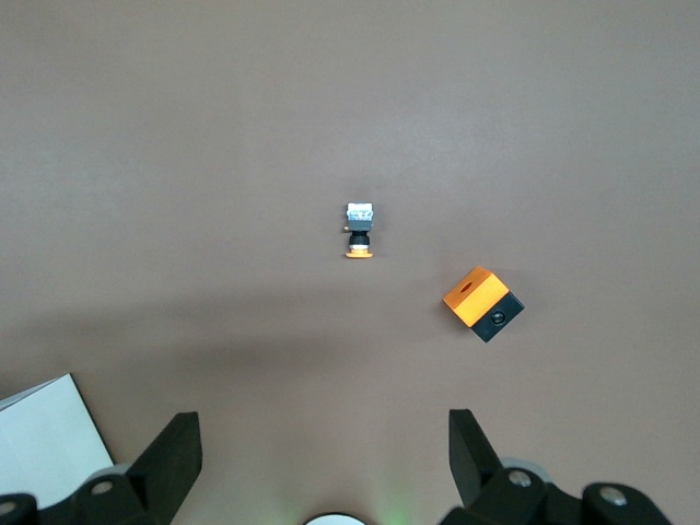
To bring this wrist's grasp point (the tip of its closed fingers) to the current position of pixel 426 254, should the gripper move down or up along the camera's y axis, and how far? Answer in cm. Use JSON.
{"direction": "up", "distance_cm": 7.4}

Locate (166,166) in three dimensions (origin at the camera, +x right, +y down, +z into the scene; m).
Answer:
(-0.270, -0.142, 0.612)

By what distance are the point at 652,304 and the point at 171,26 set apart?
0.80m

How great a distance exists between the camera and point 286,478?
675 mm

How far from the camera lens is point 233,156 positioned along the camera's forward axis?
60.9 centimetres

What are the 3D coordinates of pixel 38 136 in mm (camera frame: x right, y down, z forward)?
(-455, -186, 609)

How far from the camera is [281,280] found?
63.2cm

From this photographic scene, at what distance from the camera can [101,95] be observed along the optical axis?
0.60m

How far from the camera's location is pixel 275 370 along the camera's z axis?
2.134 feet

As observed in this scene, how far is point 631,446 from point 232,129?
0.78 meters

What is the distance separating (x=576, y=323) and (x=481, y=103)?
0.35m

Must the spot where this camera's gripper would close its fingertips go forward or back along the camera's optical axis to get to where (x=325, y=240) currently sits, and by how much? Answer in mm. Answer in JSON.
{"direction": "forward", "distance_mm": 459}

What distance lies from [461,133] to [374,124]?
4.86 inches

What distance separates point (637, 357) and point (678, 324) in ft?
0.25

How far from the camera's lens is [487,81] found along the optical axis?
0.59 metres

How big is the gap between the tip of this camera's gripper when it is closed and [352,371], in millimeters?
496

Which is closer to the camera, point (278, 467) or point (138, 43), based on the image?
point (138, 43)

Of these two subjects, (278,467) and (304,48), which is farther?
(278,467)

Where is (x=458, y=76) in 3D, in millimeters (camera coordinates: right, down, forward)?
(148, -263, 588)

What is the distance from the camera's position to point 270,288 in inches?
24.94

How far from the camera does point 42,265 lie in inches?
24.95

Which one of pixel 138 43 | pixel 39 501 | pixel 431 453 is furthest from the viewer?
pixel 431 453

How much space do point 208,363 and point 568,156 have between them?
2.015 ft

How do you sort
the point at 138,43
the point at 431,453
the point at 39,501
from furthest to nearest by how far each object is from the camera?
the point at 431,453, the point at 138,43, the point at 39,501

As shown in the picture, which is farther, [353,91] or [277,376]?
[277,376]

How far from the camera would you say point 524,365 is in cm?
64.3

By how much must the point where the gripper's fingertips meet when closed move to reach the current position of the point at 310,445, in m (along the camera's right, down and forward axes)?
(-0.056, 0.227, 0.503)
